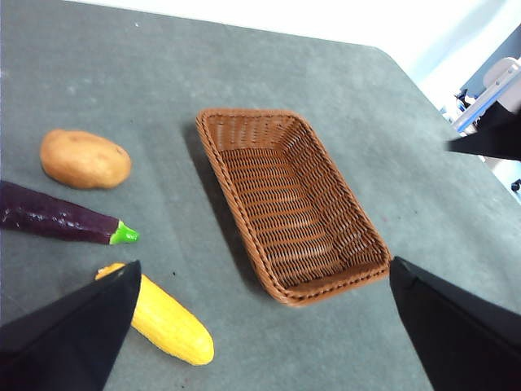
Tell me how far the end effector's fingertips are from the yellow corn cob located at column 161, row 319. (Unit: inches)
9.8 in.
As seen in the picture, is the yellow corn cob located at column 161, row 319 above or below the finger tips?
Below.
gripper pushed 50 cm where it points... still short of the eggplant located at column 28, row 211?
No.
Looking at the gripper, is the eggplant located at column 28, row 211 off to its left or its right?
Left.
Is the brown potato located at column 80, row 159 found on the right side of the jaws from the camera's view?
No.
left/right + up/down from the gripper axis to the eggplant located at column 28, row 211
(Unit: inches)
9.1 in left; 2.7 in down.
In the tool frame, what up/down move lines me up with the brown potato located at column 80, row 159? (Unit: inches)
1.2 in down.
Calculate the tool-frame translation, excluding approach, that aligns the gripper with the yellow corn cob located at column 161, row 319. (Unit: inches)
3.8 in left; 6.1 in down.
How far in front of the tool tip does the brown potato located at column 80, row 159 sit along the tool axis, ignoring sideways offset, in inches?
10.6 in.
